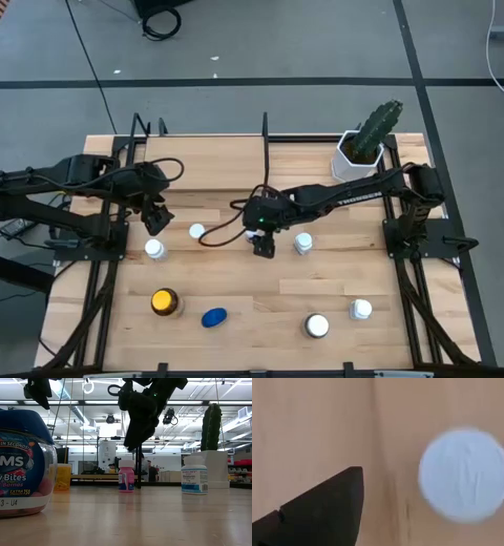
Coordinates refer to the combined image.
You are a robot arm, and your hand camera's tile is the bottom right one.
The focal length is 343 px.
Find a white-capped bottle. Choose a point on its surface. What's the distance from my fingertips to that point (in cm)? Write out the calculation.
Where the fingertips would meet: at (458, 479), depth ≈ 10.9 cm
White-capped bottle: at (464, 475), depth ≈ 13.9 cm
Ahead = object depth − fingertip depth = 13.9 − 10.9 = 3.0 cm
Right of the fingertips ≈ 0.6 cm
Down from the fingertips ≈ 0.3 cm
Straight-line distance = √(ahead² + right² + down²) = √(3.0² + 0.6² + 0.3²) = 3.1 cm
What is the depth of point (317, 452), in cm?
21.7
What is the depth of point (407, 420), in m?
0.222
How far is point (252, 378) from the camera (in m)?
0.226
